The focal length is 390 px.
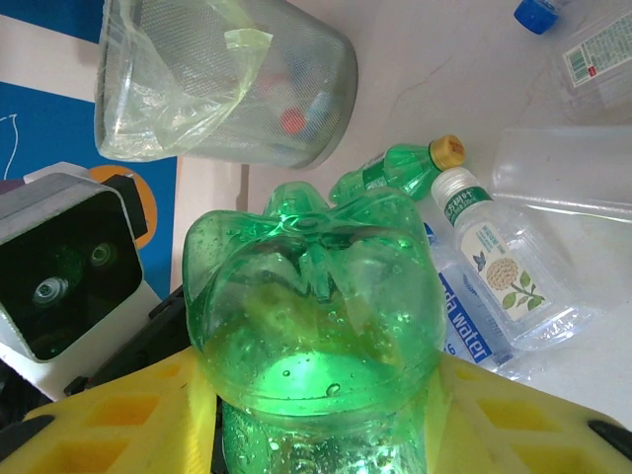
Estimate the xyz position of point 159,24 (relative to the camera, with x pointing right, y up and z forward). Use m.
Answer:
(-0.139, 0.191, 0.345)

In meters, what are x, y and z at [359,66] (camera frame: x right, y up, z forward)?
(0.062, 0.228, 0.518)

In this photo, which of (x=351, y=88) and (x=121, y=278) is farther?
(x=351, y=88)

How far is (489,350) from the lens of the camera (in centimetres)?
28.4

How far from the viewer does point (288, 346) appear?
0.256 feet

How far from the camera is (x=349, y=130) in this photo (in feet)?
1.732

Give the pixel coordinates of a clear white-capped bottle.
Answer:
(483, 252)

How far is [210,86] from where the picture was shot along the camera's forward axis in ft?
1.269

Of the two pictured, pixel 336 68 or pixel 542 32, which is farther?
pixel 336 68

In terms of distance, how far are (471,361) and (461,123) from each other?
0.744 ft

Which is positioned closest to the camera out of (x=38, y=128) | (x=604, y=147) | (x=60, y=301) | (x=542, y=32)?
(x=60, y=301)

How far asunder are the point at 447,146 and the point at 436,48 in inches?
5.55

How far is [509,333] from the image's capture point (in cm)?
26.8

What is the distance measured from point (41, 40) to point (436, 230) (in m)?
0.702

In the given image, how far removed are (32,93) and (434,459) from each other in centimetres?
77.9

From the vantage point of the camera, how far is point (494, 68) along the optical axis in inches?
14.07

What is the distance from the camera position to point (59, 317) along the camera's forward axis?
0.122m

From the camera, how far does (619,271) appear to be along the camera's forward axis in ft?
0.881
